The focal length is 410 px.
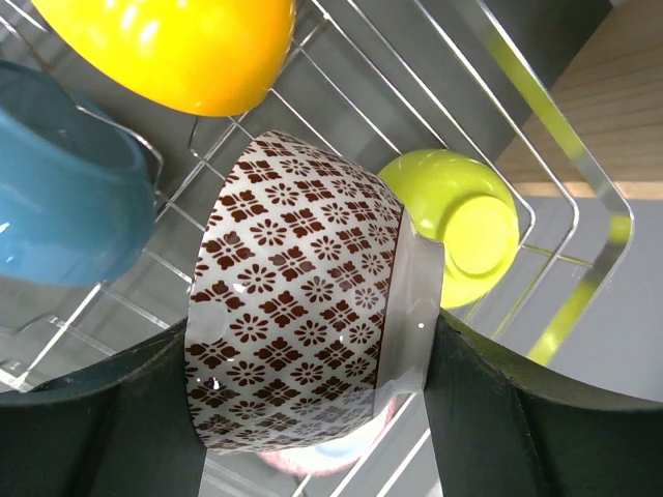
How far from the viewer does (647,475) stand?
4.5 cm

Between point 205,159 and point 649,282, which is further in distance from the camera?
point 649,282

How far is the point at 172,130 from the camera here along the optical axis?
0.250 metres

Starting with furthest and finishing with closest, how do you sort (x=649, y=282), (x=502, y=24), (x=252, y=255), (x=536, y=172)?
(x=649, y=282)
(x=502, y=24)
(x=536, y=172)
(x=252, y=255)

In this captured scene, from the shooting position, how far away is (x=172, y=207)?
25.7cm

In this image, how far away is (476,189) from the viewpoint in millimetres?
240

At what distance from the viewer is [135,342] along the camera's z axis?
0.262 metres

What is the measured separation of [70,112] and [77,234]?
0.050 m

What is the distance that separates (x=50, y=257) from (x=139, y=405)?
0.156 meters

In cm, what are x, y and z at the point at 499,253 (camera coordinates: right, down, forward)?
(10.2, 0.1, 24.4)

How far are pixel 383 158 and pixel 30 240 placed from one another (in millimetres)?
222

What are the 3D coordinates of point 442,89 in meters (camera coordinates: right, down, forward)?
(0.084, -0.123, 0.306)

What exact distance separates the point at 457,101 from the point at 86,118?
0.253 meters

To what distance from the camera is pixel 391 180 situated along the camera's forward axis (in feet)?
0.844

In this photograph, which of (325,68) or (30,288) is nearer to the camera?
(30,288)

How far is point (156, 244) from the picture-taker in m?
0.258

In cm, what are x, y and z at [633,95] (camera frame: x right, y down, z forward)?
(19.5, -10.1, 25.8)

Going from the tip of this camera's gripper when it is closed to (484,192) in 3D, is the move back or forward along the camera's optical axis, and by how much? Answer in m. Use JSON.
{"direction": "forward", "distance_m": 0.092}

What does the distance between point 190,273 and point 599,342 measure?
0.398 meters

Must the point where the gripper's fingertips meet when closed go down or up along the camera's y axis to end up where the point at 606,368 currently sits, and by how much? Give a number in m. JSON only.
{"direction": "down", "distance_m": 0.101}

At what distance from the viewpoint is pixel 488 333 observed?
35.6cm

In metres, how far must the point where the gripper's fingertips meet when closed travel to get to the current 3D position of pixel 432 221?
0.110

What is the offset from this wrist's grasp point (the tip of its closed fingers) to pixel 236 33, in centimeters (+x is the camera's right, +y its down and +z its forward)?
(-3.2, -10.3, 0.3)

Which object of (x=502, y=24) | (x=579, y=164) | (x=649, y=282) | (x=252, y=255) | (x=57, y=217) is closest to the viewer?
(x=252, y=255)

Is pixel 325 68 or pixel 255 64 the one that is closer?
pixel 255 64

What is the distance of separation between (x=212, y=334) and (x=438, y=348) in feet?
0.213

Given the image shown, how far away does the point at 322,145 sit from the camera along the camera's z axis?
0.284 meters
